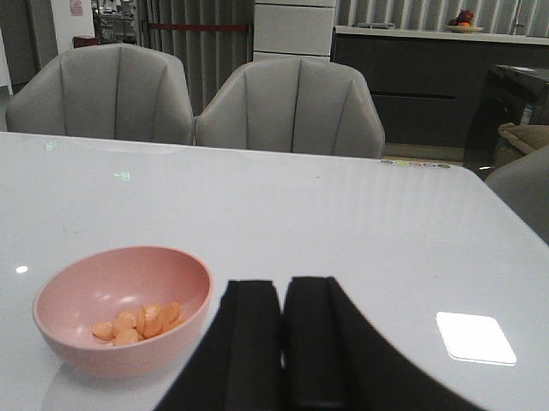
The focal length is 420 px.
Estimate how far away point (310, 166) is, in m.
0.85
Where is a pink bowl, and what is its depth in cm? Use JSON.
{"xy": [107, 282], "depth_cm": 39.0}
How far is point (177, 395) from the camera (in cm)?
7.0
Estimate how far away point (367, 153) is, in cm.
104.3
